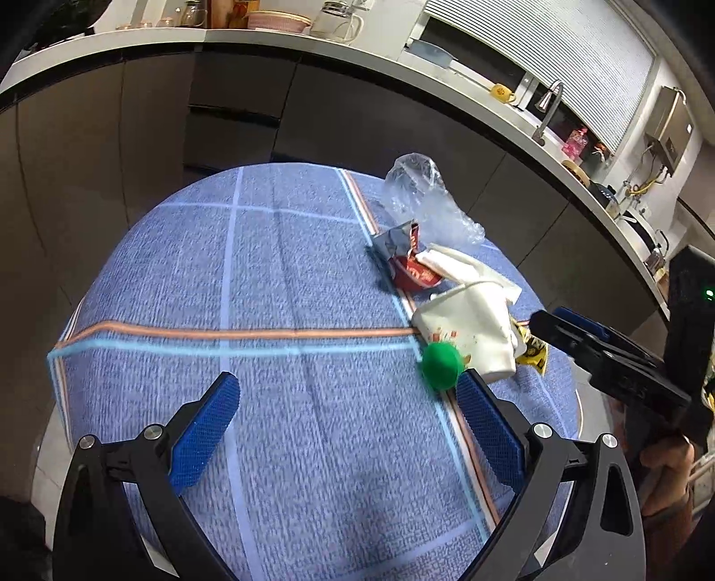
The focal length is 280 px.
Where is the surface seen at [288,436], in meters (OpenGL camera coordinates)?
(-0.037, -0.079, -0.144)

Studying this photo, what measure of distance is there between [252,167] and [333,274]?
8.59 inches

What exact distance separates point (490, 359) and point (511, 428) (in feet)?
0.405

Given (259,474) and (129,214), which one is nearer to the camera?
(259,474)

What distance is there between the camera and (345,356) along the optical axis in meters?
0.195

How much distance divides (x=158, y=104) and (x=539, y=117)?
5.779 feet

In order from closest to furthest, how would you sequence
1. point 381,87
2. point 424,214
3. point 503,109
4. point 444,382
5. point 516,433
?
point 516,433 → point 444,382 → point 424,214 → point 381,87 → point 503,109

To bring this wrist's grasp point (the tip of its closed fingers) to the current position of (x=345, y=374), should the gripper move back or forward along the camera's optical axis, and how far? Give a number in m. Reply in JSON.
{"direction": "forward", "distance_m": 0.055}

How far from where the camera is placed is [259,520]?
104 mm

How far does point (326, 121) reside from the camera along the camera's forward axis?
2.224ft

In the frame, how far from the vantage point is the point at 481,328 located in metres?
0.196

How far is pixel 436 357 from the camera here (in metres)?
0.194

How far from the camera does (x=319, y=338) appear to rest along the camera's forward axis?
0.197 meters

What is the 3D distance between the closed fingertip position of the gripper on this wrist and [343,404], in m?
0.052

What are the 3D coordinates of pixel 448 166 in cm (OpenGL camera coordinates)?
(30.2, 41.6, -73.5)

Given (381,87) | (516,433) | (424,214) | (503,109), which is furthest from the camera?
(503,109)

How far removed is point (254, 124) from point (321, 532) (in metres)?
0.938

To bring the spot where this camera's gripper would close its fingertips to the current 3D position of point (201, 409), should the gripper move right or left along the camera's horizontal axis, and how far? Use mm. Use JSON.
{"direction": "left", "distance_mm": 51}

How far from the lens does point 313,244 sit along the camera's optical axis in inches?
10.41

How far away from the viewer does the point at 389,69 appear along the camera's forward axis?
53.9 cm

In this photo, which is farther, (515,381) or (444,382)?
(515,381)

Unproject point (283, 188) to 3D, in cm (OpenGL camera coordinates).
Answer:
(-8.3, 13.9, -31.4)

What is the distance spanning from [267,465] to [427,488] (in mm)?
104

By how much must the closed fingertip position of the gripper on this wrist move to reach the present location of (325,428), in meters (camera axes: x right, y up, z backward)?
(-0.016, -0.043, -0.025)

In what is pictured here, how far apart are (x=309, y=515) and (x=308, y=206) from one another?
29.8 cm

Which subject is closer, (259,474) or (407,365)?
(259,474)

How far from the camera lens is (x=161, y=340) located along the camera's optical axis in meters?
0.147
